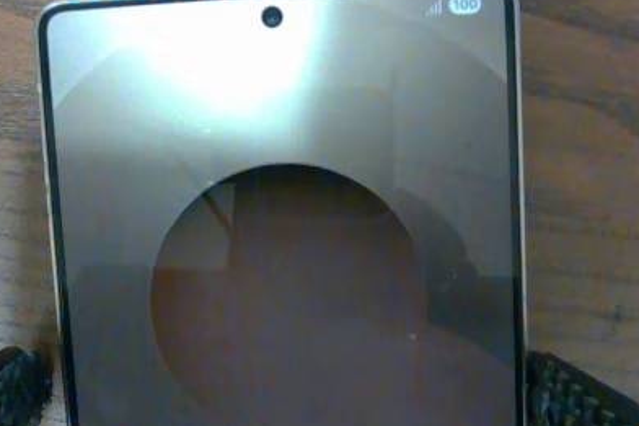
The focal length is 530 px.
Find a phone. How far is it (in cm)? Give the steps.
Pixel: (284, 118)
Opposite edges: (52, 240), (522, 228)
Size in pixels = sqrt((522 - 52)^2 + (240 - 228)^2) = 470 px
Actual size: about 7.7 cm
Depth = focal length * actual size / size in pixels = 530 * 7.7 / 470 = 8.7 cm
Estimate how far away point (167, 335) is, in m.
0.089
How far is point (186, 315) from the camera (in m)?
0.089
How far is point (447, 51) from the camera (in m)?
0.084
